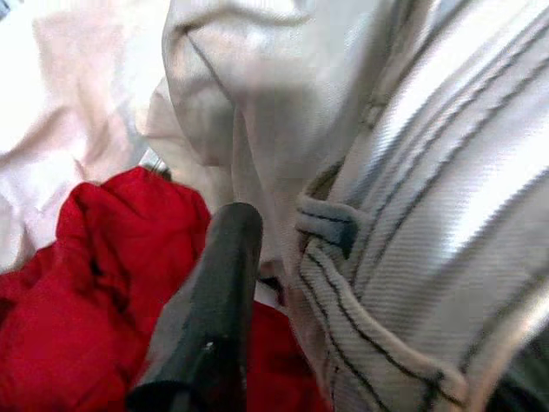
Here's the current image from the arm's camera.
Query: Of the surface at (312, 41) and the surface at (167, 225), which has the smaller depth?
Result: The surface at (312, 41)
Query: What's the z-distance of the surface at (448, 109) from the camera?
Result: 6.5 centimetres
Query: Determine the distance from the surface at (312, 41) to the surface at (501, 43).
Result: 5.3 centimetres
Query: Estimate the camera's range to the surface at (195, 14).
Result: 12.2 centimetres
